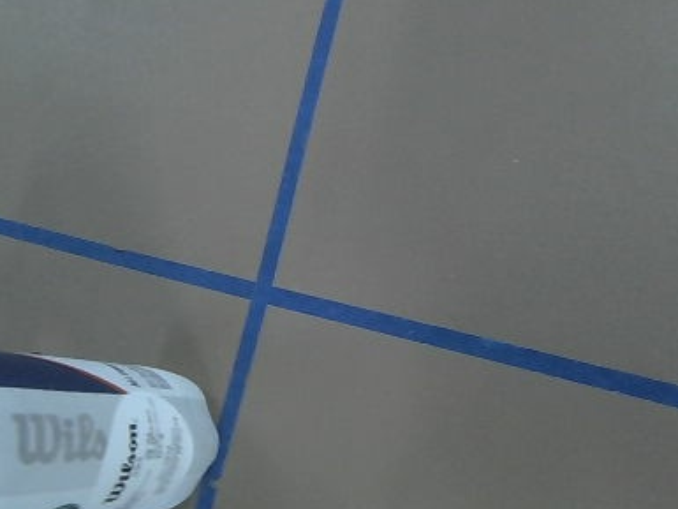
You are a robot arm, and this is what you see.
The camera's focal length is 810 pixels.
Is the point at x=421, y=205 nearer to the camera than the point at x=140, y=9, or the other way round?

point at x=421, y=205

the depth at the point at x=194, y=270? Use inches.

18.1

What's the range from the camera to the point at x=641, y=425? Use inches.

14.3

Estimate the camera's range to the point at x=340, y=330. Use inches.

16.6

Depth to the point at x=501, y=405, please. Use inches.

15.2

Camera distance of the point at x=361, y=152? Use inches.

17.2

